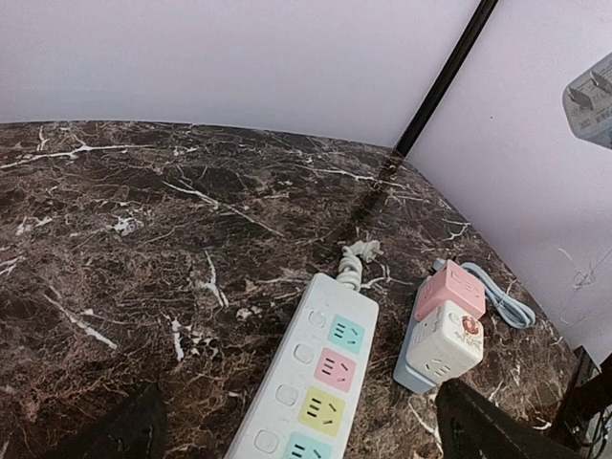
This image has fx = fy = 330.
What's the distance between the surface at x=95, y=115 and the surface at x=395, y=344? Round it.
56cm.
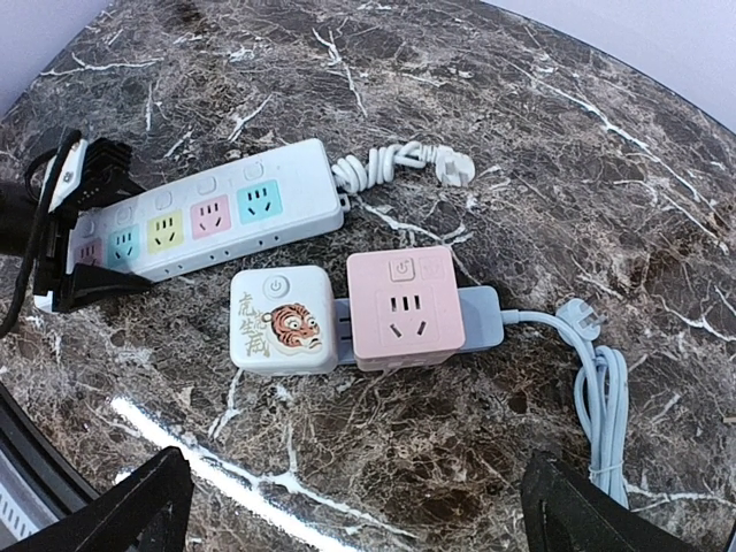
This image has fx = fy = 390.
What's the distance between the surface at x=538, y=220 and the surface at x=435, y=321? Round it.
18cm.
